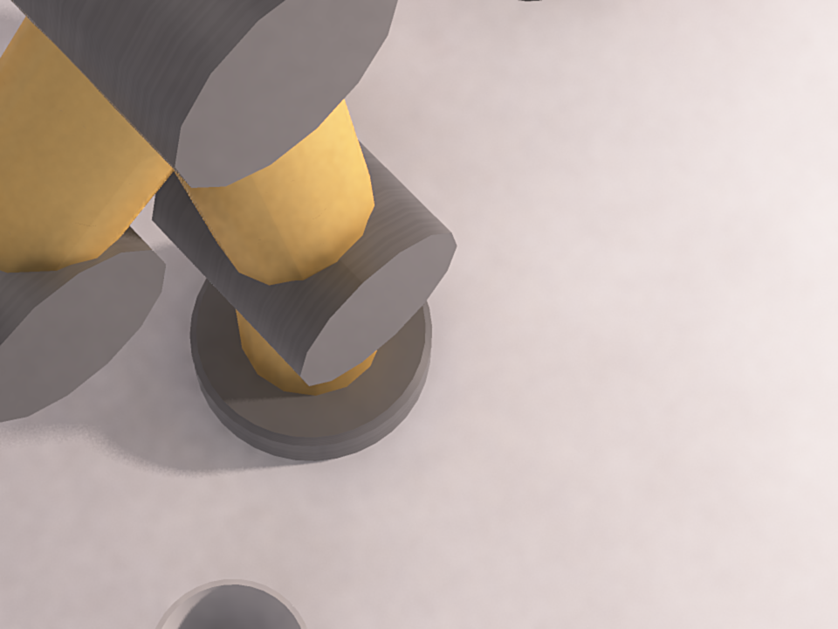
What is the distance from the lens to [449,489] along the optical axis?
1124mm

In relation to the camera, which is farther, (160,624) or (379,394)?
(379,394)

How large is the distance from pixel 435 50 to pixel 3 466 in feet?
1.242

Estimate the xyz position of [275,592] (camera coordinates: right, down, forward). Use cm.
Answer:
(-7.5, 14.5, 100.6)

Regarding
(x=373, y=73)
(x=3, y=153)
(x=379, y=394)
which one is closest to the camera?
(x=3, y=153)

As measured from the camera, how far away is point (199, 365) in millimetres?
1114

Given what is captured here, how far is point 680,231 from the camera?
1.192 meters

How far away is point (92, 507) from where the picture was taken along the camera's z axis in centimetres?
111.5

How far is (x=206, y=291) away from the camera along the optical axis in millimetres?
1131

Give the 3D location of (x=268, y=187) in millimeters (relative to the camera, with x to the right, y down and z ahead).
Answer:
(-64, -54, 821)

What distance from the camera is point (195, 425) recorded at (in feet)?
3.725

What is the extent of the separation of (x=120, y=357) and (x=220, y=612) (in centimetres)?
19.0

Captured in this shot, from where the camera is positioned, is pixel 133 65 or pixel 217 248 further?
pixel 217 248

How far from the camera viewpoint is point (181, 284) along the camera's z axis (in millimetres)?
1170

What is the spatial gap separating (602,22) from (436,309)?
230mm

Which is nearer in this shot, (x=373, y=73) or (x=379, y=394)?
(x=379, y=394)

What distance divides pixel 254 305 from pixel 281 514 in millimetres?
193

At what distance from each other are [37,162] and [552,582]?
1.527ft

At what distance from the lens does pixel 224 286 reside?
3.212ft

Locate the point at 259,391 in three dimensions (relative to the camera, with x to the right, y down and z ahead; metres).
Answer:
(-0.092, 0.044, 1.107)

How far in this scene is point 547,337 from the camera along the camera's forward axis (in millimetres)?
1163

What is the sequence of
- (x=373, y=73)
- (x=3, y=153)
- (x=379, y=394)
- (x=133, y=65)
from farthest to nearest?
1. (x=373, y=73)
2. (x=379, y=394)
3. (x=3, y=153)
4. (x=133, y=65)

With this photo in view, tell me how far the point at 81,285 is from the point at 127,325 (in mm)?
73
